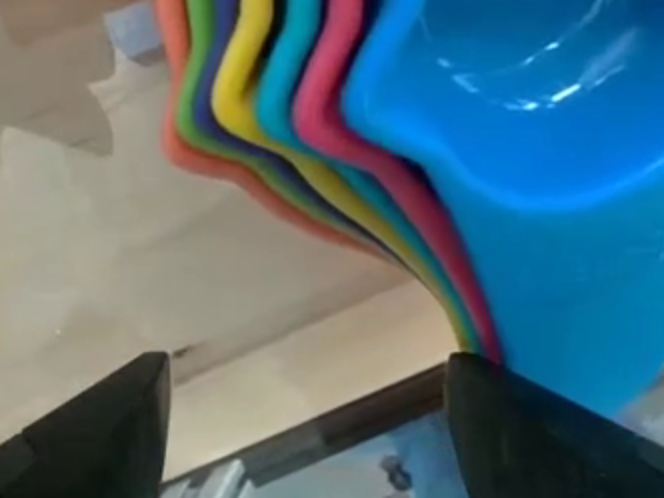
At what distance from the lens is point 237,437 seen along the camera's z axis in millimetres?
205

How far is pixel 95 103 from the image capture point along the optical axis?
13.4 centimetres

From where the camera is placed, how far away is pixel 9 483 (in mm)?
59

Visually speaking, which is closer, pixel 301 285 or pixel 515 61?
pixel 515 61

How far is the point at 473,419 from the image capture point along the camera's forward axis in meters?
0.098

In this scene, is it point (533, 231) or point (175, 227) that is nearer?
point (533, 231)

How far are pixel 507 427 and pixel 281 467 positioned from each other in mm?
149

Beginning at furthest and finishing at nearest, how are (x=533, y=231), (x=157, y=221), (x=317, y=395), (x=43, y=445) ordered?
(x=317, y=395), (x=157, y=221), (x=533, y=231), (x=43, y=445)

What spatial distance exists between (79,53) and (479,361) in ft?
0.316

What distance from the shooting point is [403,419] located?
22.8 cm

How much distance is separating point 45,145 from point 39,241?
0.96 inches

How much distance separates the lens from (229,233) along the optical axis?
0.163m

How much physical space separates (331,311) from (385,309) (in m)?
0.017

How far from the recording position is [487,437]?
0.307 ft

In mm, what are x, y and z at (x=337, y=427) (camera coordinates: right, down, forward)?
(1, 60, 219)

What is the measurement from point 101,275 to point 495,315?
0.099m

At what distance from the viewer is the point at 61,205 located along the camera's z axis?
14.3cm

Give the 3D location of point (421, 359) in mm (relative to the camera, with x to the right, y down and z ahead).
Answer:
(28, 36, 214)

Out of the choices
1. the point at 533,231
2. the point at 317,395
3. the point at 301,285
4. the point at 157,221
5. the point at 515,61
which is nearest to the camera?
the point at 533,231

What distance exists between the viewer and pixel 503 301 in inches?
3.88

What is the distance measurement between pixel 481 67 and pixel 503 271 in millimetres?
39

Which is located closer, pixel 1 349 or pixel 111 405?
pixel 111 405

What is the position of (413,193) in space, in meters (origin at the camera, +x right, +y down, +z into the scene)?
(0.011, -0.007, 0.089)
